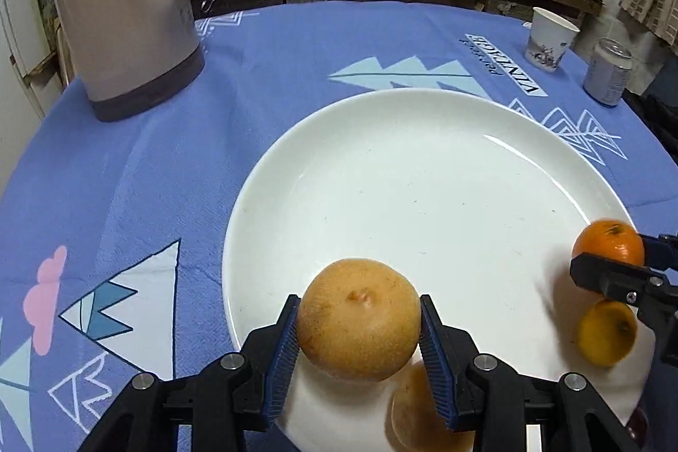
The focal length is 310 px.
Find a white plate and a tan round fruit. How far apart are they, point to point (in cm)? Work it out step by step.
White plate: at (450, 188), depth ≈ 20.1 cm
Tan round fruit: at (360, 312), depth ≈ 9.3 cm
Offset in the image plane ≈ 7.8 cm
Depth offset = 20.1 - 9.3 = 10.8 cm
Straight-line distance = sqrt(offset in the image plane^2 + depth offset^2) = sqrt(7.8^2 + 10.8^2) = 13.3 cm
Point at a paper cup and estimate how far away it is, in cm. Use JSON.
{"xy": [551, 37], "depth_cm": 31.3}
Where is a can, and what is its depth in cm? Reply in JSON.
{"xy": [605, 82], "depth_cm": 30.2}
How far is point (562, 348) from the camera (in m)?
0.141
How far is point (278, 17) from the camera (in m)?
0.381
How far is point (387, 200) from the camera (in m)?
0.191
